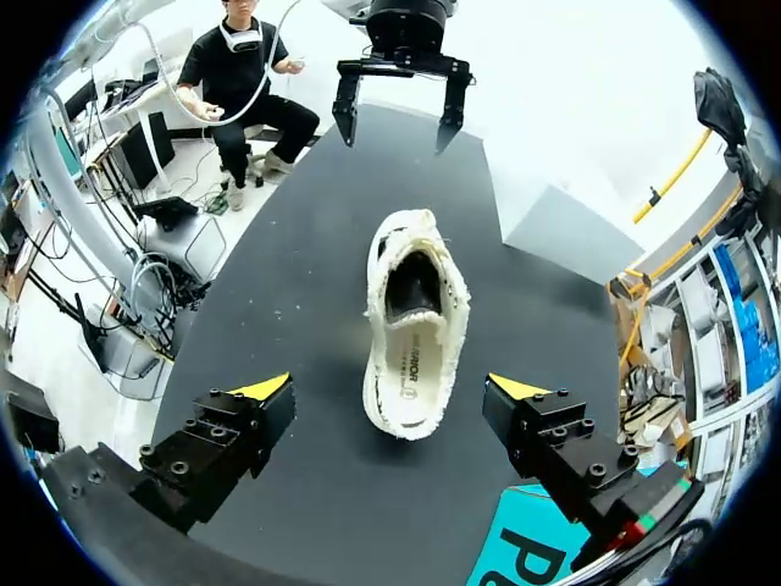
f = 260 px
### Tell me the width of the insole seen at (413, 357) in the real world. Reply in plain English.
Side to side, the width of the insole seen at (413, 357) is about 47mm.

